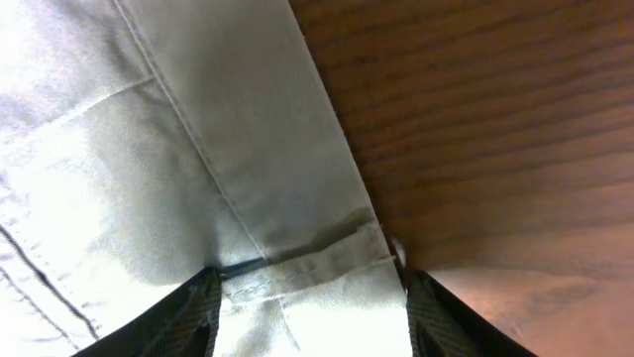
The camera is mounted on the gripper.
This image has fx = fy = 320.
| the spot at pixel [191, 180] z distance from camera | 9 centimetres |
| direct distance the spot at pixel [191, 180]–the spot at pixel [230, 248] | 2 centimetres |
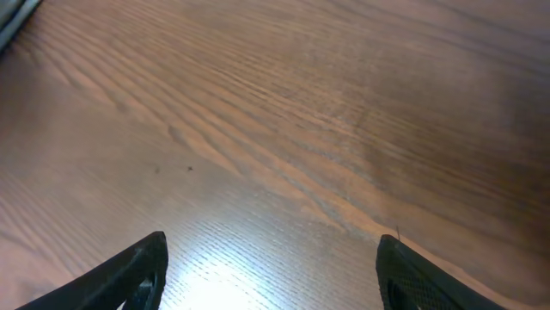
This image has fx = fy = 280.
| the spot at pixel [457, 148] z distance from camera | 23 centimetres |
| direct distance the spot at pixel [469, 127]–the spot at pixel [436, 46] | 8 centimetres |
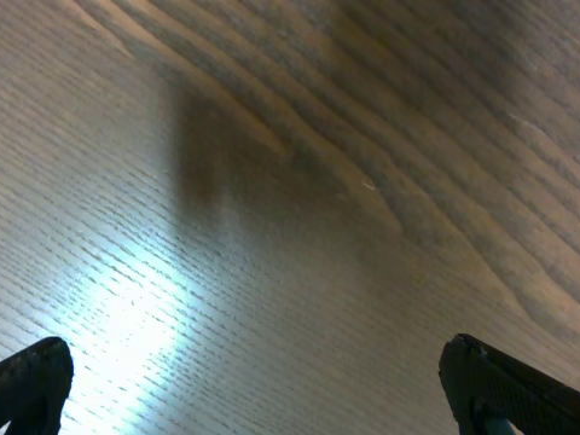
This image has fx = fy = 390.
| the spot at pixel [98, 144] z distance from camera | 16 centimetres |
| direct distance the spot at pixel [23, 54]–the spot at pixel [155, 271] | 10 centimetres |
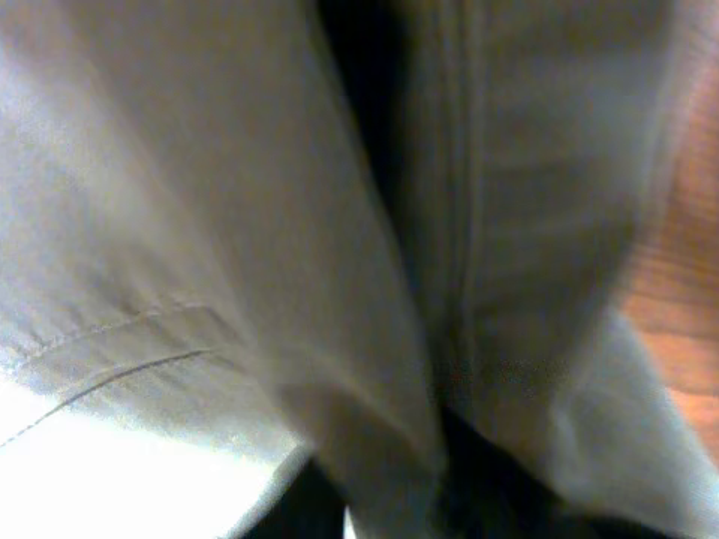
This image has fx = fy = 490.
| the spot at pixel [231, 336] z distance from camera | 15 centimetres |
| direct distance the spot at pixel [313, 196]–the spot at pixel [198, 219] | 3 centimetres |
